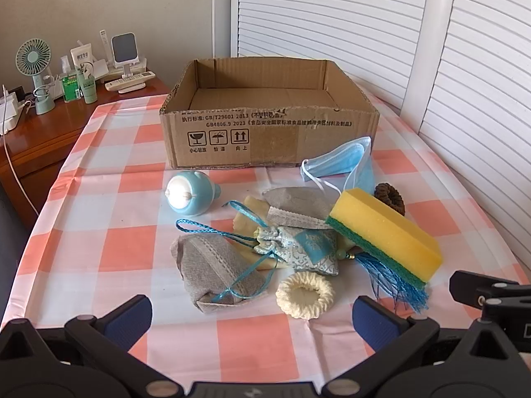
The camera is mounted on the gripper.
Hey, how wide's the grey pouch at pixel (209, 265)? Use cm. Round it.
Approximately 5 centimeters.
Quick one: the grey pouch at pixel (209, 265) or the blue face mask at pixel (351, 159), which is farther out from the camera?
Looks like the blue face mask.
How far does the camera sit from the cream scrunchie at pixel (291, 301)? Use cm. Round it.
23 centimeters from the camera.
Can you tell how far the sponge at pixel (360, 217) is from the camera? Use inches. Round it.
The camera is 9 inches from the sponge at pixel (360, 217).
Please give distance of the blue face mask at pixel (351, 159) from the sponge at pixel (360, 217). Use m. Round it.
It's about 0.13 meters.
